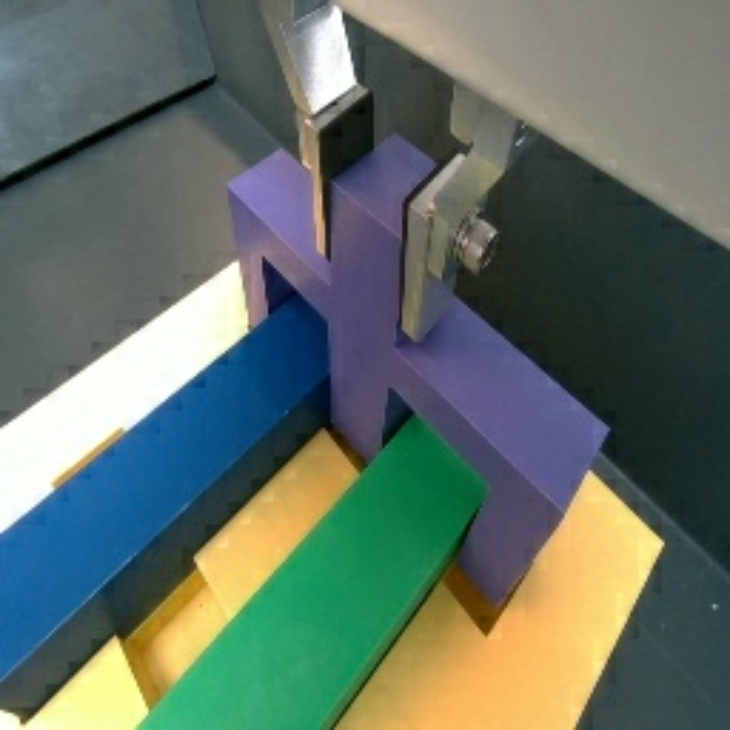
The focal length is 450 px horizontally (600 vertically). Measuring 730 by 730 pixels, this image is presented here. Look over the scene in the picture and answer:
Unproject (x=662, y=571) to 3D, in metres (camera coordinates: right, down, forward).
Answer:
(0.166, 0.084, 0.239)

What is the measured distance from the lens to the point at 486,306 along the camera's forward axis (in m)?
0.30

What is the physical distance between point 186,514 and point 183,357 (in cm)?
7.9

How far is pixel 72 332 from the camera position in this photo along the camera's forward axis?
0.30 m

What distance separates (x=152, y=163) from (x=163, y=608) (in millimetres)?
302

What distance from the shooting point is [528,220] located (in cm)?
26.6

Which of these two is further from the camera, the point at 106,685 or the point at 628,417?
the point at 628,417

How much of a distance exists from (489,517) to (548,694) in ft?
0.20

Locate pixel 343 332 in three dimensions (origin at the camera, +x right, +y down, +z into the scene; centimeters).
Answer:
(-0.5, -0.9, 16.4)

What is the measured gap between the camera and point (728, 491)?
0.751 ft

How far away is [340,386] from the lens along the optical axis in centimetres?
18.8

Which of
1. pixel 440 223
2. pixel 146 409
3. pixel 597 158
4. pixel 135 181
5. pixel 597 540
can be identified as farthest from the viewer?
pixel 135 181

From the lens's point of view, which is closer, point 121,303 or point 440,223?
point 440,223

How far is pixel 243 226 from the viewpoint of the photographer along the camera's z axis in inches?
7.36

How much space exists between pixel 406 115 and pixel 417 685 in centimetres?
25.4

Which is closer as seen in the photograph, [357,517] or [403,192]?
[403,192]

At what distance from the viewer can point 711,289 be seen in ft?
0.68

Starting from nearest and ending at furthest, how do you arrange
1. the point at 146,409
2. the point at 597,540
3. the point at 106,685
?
the point at 106,685, the point at 597,540, the point at 146,409

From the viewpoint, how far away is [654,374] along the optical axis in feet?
0.78

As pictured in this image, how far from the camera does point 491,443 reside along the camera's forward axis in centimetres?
13.0

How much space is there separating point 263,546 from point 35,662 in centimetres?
7.8

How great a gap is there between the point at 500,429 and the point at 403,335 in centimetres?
3.7

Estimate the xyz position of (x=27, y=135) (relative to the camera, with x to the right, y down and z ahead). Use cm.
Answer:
(-27.2, -14.2, 36.4)
